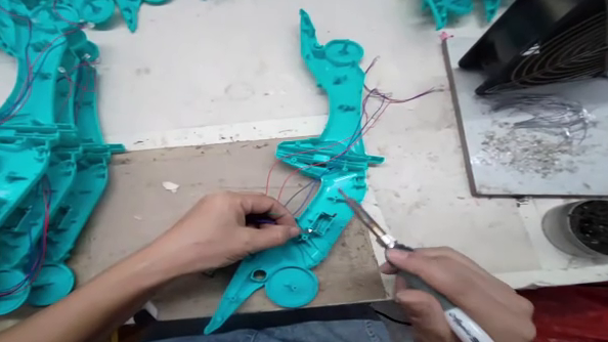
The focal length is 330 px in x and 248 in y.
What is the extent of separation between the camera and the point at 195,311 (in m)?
0.262

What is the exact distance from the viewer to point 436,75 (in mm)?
389

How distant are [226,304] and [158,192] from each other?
0.149 m

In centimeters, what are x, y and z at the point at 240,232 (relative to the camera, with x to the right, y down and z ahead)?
(-4.6, 5.8, 22.6)

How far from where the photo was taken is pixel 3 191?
0.233 meters

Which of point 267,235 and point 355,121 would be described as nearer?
point 267,235

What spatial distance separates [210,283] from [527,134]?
355 mm

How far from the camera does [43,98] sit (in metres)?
0.269

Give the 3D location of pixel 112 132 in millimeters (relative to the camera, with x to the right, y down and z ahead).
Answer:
(-201, -54, 329)

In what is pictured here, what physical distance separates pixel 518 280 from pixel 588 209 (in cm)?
10.3

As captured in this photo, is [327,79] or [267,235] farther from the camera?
[327,79]

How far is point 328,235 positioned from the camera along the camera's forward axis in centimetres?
29.2

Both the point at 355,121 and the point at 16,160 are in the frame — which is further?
the point at 355,121

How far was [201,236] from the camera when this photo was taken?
0.693ft

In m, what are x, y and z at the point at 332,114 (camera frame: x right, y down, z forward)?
(0.027, -0.074, 0.341)

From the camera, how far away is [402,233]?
31.0 centimetres

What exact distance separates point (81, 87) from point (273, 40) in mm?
223

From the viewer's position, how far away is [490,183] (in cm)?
32.9

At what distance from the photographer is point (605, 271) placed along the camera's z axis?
31.8cm

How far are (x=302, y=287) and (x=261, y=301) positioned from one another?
0.126ft

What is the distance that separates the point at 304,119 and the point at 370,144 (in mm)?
76
